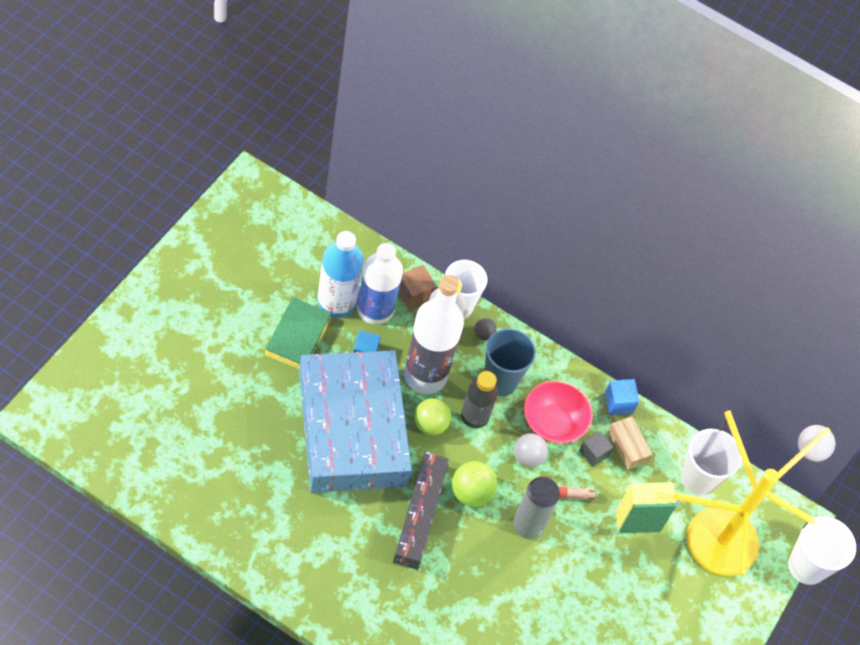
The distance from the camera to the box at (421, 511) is 2.56 meters.
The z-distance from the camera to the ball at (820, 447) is 2.48 meters.
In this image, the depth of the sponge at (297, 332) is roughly 2.71 meters.
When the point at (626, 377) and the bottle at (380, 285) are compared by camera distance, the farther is the point at (626, 377).
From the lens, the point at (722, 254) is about 2.93 meters away.
